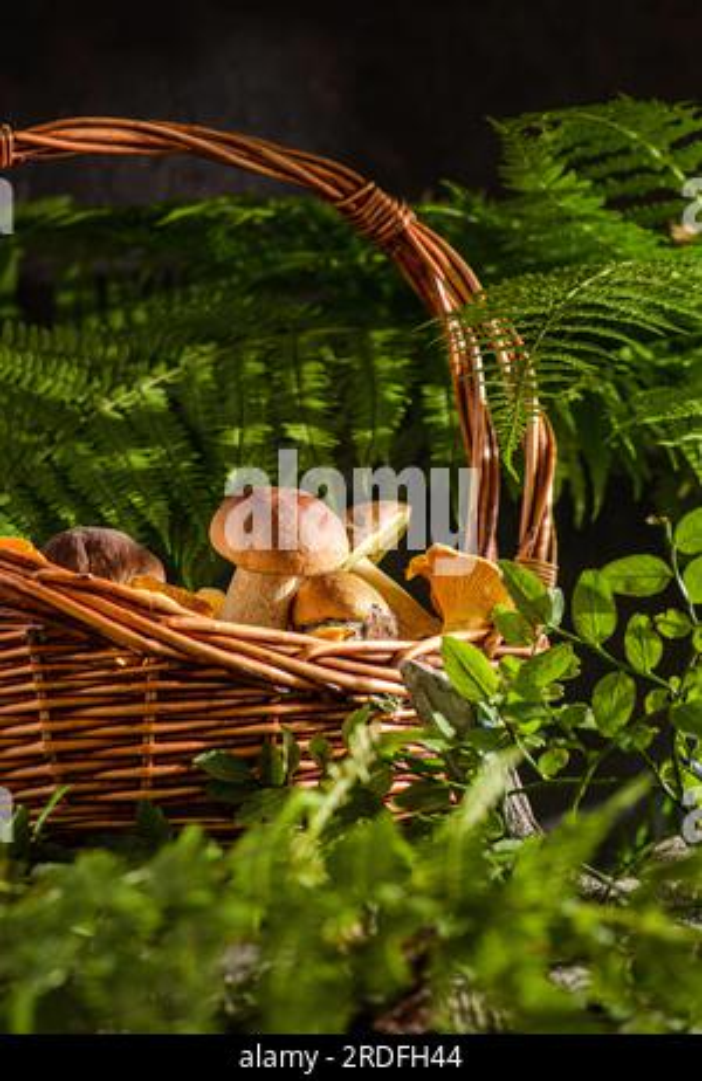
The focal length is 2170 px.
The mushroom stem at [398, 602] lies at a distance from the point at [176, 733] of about 192mm.
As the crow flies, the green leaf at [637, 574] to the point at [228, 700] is 214mm.
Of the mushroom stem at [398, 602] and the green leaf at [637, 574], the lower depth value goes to the green leaf.
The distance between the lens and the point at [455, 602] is 1165mm.
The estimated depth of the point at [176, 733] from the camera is 1085mm.
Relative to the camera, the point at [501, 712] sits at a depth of 1025mm.
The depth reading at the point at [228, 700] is 1086mm.
